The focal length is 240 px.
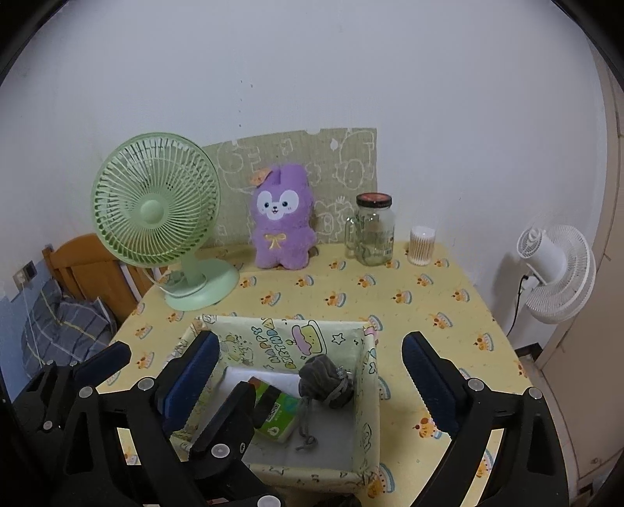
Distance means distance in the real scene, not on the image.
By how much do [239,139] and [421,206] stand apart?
18.18 inches

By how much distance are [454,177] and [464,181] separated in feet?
0.107

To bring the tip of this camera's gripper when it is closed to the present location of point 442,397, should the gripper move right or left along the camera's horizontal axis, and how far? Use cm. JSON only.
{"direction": "right", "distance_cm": 4.7}

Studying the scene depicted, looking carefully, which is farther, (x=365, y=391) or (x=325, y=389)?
(x=325, y=389)

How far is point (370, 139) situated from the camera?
1.523 ft

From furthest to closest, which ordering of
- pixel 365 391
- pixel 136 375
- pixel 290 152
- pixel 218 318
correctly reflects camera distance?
pixel 290 152 → pixel 136 375 → pixel 218 318 → pixel 365 391

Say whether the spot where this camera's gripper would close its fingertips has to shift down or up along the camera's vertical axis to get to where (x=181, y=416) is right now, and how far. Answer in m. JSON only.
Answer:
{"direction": "down", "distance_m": 0.018}

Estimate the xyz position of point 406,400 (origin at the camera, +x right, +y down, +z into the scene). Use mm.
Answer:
(113, 156, 234)

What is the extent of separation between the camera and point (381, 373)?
274 millimetres

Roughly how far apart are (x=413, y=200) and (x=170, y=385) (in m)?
0.586

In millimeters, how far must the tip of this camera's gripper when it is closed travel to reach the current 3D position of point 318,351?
126

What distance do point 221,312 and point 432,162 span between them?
1.836 ft

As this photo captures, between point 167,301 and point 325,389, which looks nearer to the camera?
point 325,389

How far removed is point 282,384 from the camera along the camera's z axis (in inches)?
10.23

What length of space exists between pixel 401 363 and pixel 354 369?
83 millimetres

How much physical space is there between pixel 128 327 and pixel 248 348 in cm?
31.8

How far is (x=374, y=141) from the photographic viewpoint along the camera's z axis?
0.466 metres

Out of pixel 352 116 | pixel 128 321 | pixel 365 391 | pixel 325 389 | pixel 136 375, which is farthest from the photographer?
pixel 352 116

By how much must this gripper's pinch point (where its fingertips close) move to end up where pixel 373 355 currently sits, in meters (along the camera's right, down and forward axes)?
(0.053, 0.039, 0.061)

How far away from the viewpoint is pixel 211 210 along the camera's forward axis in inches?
13.80

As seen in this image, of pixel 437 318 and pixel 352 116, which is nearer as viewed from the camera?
pixel 437 318

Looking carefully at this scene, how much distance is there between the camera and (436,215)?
54.2cm

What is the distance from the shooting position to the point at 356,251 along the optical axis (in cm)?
50.1

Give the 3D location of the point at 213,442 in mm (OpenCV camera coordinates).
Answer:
(-34, 61, 62)

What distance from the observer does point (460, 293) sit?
15.04 inches

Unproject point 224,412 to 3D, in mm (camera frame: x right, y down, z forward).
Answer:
(-34, 58, 80)

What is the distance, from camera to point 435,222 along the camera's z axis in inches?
21.72
